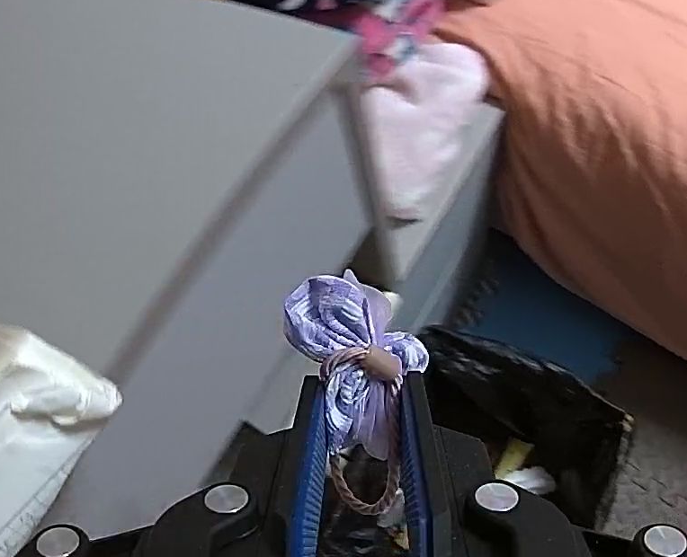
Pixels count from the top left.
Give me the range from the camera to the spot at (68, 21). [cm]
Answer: ~32.6 cm
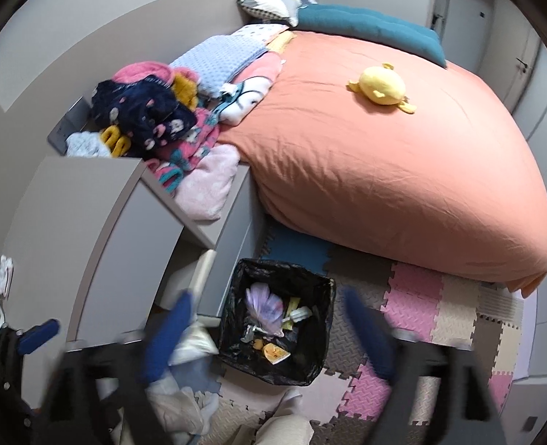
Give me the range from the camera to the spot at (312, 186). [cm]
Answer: ~63.4 cm
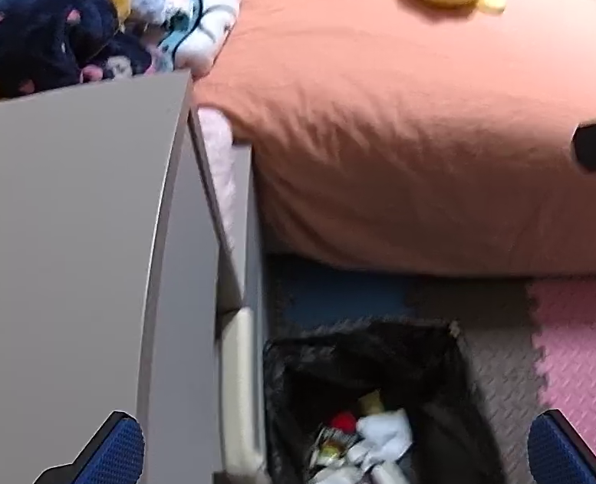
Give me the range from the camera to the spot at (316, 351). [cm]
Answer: ~74.1 cm
